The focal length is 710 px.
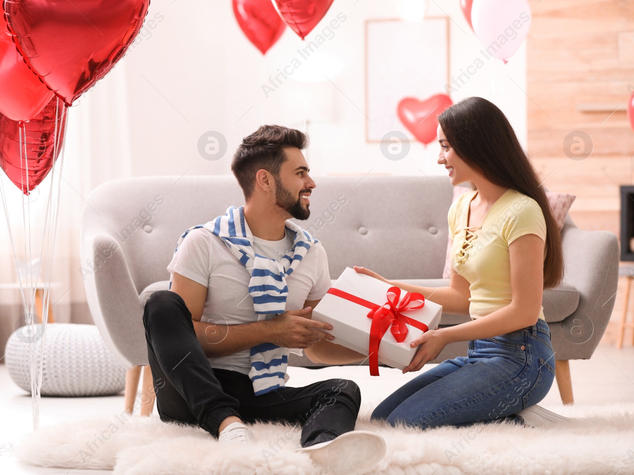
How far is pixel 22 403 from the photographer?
8.64ft

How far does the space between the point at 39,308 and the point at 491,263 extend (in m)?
2.94

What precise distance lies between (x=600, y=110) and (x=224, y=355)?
12.4 ft

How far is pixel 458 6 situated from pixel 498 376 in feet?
12.8

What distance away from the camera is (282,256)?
1.83 metres

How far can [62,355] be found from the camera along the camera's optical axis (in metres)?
2.73

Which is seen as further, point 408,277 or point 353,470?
point 408,277

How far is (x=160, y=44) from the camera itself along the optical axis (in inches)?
186

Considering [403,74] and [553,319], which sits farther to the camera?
[403,74]

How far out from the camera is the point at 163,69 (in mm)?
4756

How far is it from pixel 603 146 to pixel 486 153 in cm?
331

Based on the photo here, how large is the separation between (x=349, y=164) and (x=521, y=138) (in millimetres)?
1195

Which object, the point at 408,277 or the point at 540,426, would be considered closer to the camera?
the point at 540,426

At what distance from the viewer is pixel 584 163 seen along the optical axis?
4653mm

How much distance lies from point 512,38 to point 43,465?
312 cm

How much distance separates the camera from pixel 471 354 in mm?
1767

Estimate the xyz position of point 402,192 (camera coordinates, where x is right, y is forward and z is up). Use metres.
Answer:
(0.36, 2.97, 0.19)

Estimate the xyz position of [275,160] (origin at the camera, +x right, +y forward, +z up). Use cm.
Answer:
(-11, 183, 20)

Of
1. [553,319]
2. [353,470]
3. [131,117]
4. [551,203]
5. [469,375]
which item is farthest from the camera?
[131,117]

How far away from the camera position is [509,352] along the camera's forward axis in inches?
65.8

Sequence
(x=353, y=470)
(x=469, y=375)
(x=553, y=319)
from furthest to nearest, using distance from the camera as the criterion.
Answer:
(x=553, y=319) → (x=469, y=375) → (x=353, y=470)

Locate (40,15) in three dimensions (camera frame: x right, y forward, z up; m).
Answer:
(-0.63, 1.60, 0.51)

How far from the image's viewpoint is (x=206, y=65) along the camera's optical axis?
5.08m
